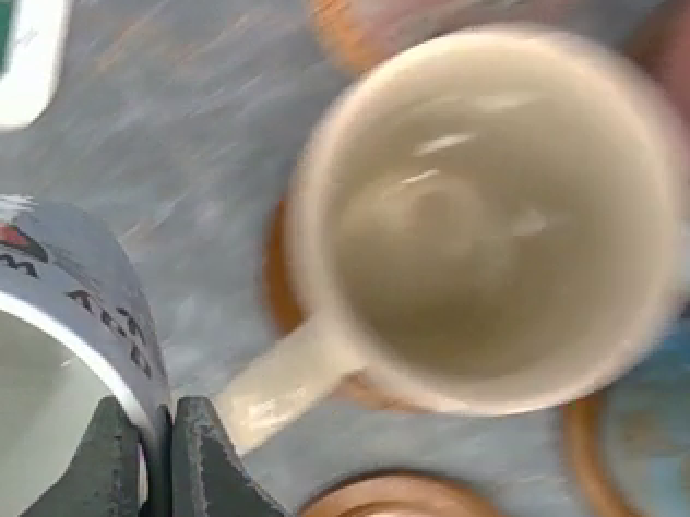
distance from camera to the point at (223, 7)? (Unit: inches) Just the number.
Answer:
15.1
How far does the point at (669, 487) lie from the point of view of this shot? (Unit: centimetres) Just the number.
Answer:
30.5
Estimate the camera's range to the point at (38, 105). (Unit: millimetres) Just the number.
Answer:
374
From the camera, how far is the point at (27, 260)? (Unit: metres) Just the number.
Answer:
0.132
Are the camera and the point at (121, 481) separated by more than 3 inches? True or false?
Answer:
true
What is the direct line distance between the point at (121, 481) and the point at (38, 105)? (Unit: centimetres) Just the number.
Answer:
30.3
